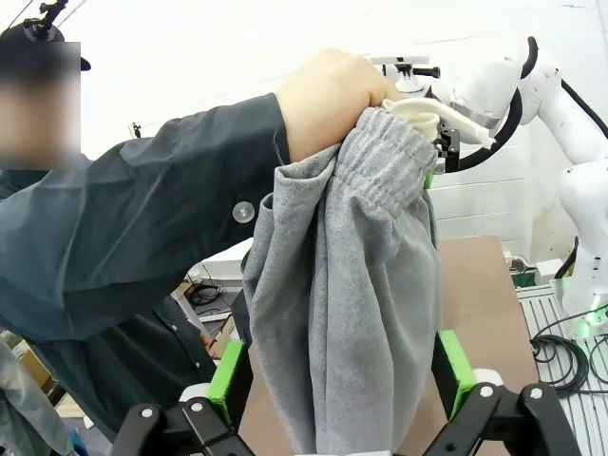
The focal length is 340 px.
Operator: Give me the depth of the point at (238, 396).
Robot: 0.120 meters.
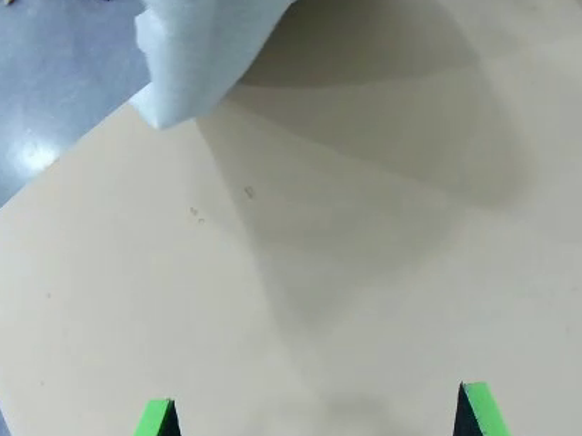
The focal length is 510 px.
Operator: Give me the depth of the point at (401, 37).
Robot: 0.488 meters.
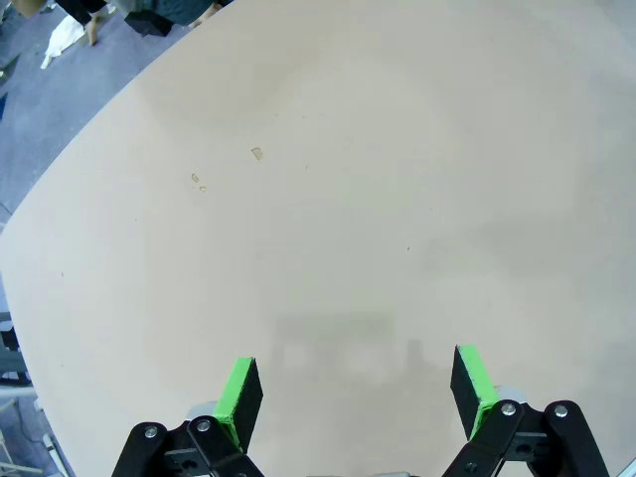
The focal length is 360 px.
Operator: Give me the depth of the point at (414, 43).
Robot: 0.265 meters.
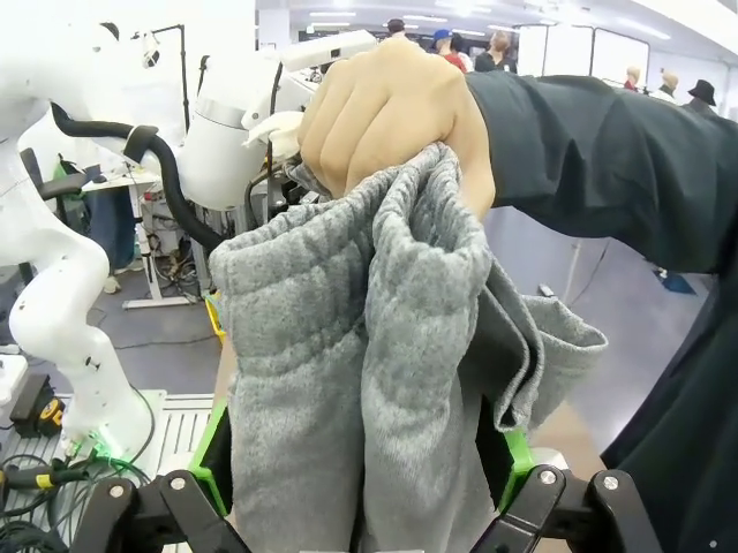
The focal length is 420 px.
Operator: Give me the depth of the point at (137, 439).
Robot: 0.674 meters.
